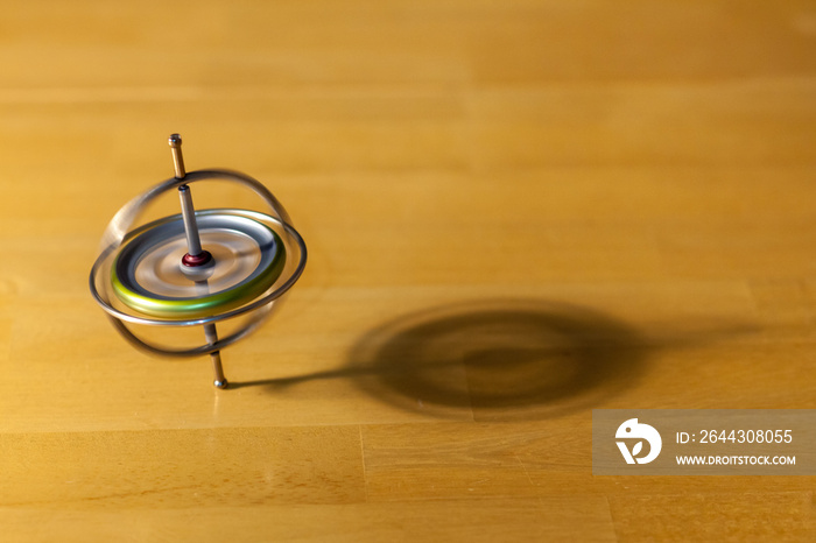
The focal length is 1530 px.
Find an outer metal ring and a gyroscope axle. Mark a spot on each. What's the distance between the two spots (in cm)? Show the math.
Outer metal ring: at (252, 308), depth ≈ 44.1 cm
Gyroscope axle: at (196, 255), depth ≈ 46.1 cm
Difference in the image plane ≈ 2.4 cm
Depth difference = 46.1 - 44.1 = 2.0 cm
Total distance = sqrt(difference in the image plane^2 + depth difference^2) = sqrt(2.4^2 + 2.0^2) = 3.1 cm
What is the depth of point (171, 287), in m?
0.450
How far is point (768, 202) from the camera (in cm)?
62.2
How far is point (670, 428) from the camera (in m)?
0.483
